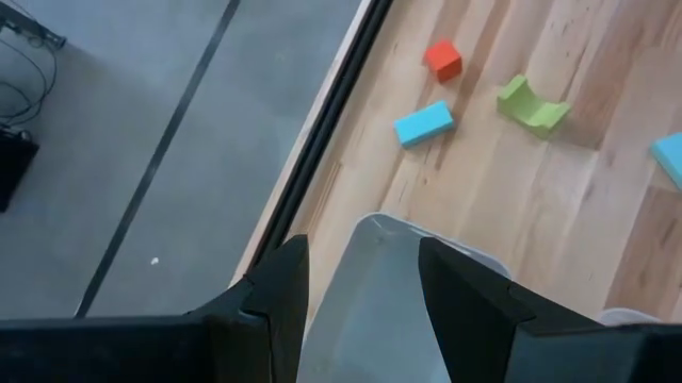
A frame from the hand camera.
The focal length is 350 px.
Suppose the cyan block at <427, 122> was accidentally set down in the lime green block at <536, 113>'s spot. To return it, should it go right or left in this view?
Left.
Starting your eye at the lime green block at <536, 113> in the image and moving it to the cyan block at <427, 122>, does your gaze move right or left?
Left.
